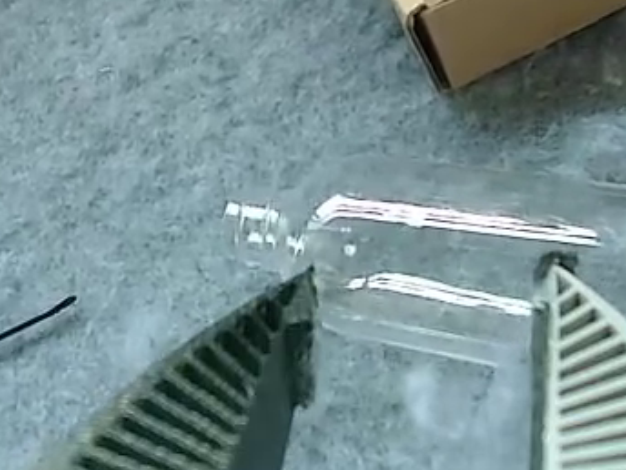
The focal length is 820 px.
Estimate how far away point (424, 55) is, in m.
0.19
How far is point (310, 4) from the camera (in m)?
0.24
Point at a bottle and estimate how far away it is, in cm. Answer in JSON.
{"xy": [423, 254], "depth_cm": 19.4}
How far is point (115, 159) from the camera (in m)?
0.24
